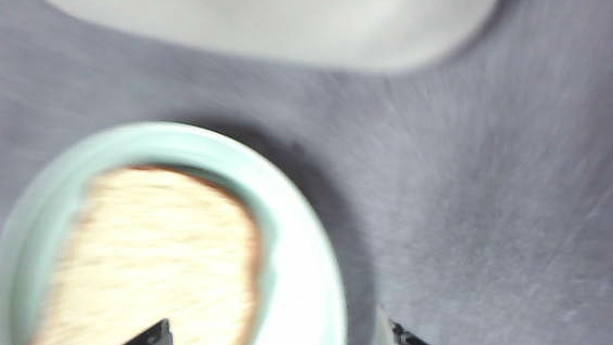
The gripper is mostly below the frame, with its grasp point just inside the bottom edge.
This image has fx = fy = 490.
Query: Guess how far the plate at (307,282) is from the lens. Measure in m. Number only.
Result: 0.242
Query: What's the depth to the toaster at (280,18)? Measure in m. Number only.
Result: 0.193
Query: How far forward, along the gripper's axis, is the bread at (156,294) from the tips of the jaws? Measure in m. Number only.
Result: 0.108
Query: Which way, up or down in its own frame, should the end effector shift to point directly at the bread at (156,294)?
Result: down
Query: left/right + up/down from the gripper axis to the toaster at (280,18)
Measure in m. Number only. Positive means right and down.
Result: [0.001, -0.083]
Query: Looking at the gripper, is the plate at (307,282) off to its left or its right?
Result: right
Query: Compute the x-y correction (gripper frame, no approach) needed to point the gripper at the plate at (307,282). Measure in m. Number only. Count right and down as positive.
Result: [0.015, 0.036]
